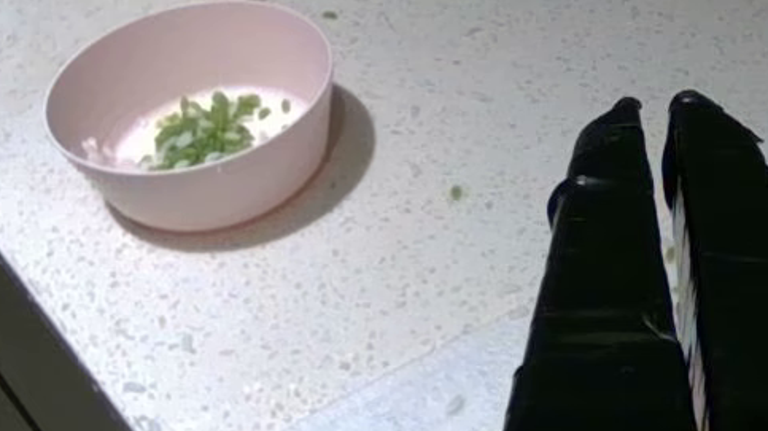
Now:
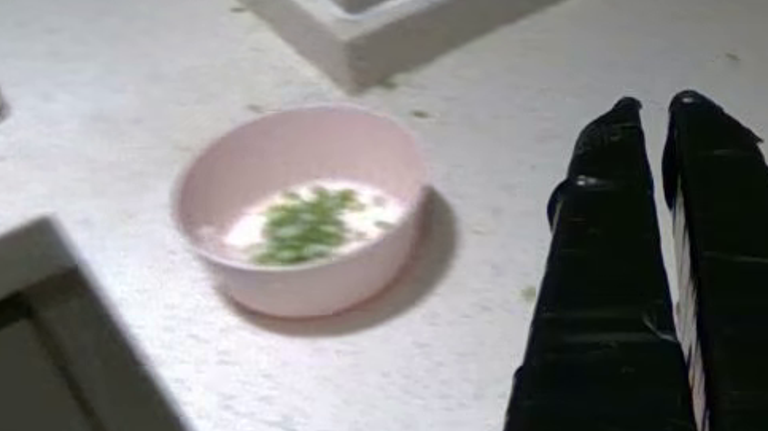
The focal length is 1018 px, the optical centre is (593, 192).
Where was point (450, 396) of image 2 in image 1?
[371, 305]
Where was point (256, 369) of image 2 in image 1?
[152, 289]
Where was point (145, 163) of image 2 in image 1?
[23, 80]
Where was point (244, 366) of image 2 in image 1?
[138, 287]
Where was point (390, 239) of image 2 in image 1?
[298, 143]
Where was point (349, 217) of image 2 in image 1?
[253, 123]
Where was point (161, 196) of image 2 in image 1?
[40, 112]
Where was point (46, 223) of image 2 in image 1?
out of view
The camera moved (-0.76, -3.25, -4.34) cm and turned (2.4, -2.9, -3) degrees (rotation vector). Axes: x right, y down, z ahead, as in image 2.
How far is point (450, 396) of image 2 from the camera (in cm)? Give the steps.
Match in image 1: (371, 305)
Lens distortion: small
Corrected for the turn = (371, 305) rotated by (-2.4, 2.9, 3) degrees = (417, 337)
Shift in y = 337 - 396 = -59 px
Pixels from centre = 337 - 192 = 145 px
Depth = (focal length * move down - pixels from centre * move ahead) / shift = (1018 * (-3.25) - 145 * (-4.34)) / (-59) = (-3308.5 - (-629.3)) / (-59) = -2679.2 / (-59) = 45.4 cm
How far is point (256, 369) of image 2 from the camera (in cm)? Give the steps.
Match in image 1: (152, 289)
Lens distortion: small
Corrected for the turn = (152, 289) rotated by (-2.4, 2.9, 3) degrees = (205, 308)
Shift in y = 308 - 369 = -61 px
Pixels from centre = 308 - 192 = 116 px
Depth = (focal length * move down - pixels from centre * move ahead) / shift = (1018 * (-3.25) - 116 * (-4.34)) / (-61) = (-3308.5 - (-503.44)) / (-61) = -2805.06 / (-61) = 46.0 cm
